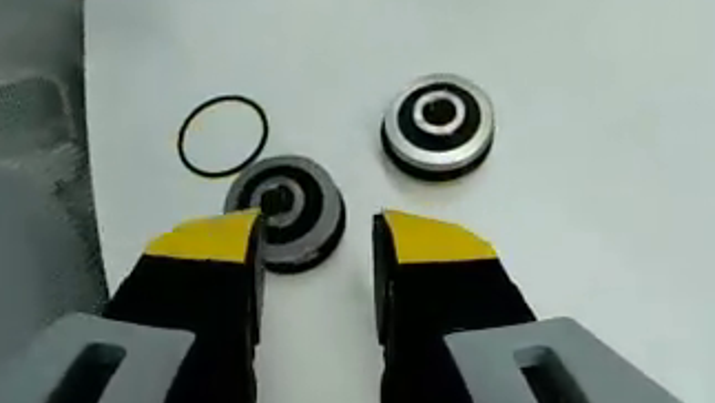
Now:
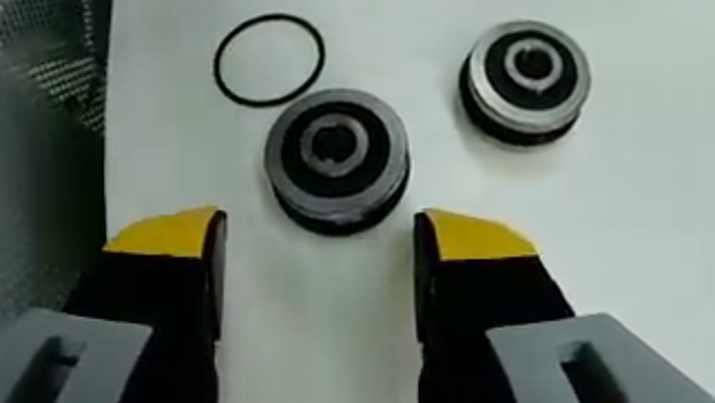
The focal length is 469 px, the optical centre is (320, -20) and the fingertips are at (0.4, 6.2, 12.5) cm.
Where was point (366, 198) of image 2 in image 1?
[306, 243]
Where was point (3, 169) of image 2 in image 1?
[10, 250]
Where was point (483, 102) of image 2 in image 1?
[400, 151]
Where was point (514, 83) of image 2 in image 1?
[423, 131]
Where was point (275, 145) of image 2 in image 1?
[231, 206]
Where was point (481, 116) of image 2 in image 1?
[400, 162]
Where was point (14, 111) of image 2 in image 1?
[12, 200]
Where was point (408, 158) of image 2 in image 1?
[342, 205]
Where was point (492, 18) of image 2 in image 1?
[404, 77]
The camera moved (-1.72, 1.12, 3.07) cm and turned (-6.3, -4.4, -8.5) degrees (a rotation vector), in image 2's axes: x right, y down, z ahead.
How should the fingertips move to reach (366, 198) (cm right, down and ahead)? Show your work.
Match in image 1: (306, 243)
Lens distortion: too large to triangulate
Depth by eye ≈ 11.7 cm
Right of the camera ≈ 1.2 cm
Down from the camera ≈ 5.9 cm
Offset = (right, down, depth) - fingertips = (1.2, 5.9, 11.7) - (0.4, 6.2, 12.5) = (0.8, -0.3, -0.8) cm
Would the fingertips close on that exact spot? yes
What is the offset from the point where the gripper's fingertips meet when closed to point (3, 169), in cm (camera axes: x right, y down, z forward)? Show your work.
Match in image 1: (10, 250)
Lens distortion: too large to triangulate
Depth by eye ≈ 13.8 cm
Right of the camera ≈ -12.1 cm
Down from the camera ≈ 7.2 cm
Offset = (right, down, depth) - fingertips = (-12.1, 7.2, 13.8) - (0.4, 6.2, 12.5) = (-12.5, 1.0, 1.3) cm
Would the fingertips close on that exact spot? no
